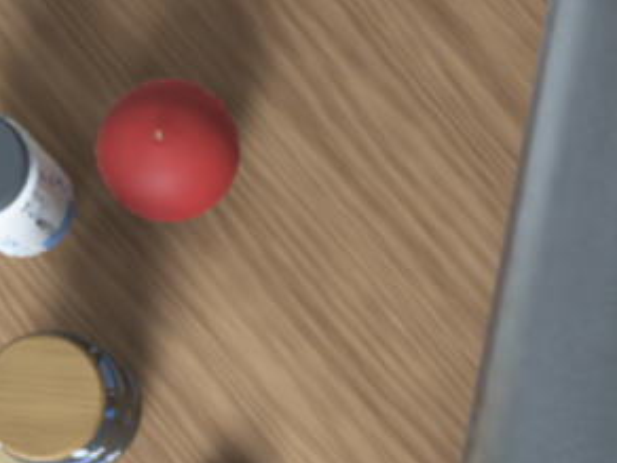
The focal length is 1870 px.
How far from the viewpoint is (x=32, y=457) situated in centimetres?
94.2

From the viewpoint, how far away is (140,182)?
1.026 metres

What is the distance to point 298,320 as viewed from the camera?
1.080 metres

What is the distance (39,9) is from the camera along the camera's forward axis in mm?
1113

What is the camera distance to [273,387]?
1075 millimetres

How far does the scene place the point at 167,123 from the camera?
1.023 metres

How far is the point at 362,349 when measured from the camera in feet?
3.529
